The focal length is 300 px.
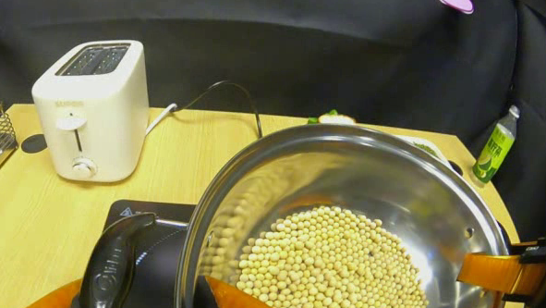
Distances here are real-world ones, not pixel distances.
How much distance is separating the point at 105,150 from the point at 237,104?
37.2 cm

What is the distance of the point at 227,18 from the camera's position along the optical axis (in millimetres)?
527

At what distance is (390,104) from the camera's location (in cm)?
76.4

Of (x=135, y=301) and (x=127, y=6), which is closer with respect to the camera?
(x=135, y=301)

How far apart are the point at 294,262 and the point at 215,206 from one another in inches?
3.76

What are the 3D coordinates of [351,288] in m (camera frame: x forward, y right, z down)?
(0.204, 0.070, 0.112)

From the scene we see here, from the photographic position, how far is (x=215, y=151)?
0.463 m

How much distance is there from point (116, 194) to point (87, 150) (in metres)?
0.080

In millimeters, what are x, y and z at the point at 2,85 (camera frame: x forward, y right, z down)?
(437, -587, -187)

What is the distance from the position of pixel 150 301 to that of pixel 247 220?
0.377 feet

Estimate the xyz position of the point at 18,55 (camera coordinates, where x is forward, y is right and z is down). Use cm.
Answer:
(41.2, -50.8, -25.0)

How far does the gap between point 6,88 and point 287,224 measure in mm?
673

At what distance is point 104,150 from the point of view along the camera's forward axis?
0.312 m

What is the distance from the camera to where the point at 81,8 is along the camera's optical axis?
0.415 m

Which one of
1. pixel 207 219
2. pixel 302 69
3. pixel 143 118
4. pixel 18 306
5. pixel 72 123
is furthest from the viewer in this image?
pixel 302 69

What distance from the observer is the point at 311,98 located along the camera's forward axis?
69.5 cm

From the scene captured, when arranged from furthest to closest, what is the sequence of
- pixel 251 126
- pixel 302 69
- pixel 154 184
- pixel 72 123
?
pixel 302 69 > pixel 251 126 > pixel 154 184 > pixel 72 123

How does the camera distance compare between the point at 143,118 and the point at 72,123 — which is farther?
the point at 143,118

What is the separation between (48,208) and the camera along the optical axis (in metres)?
0.283

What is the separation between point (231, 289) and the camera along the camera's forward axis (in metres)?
0.126

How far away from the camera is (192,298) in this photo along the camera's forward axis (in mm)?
114

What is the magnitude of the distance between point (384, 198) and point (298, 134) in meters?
0.121

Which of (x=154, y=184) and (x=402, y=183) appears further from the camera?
(x=154, y=184)
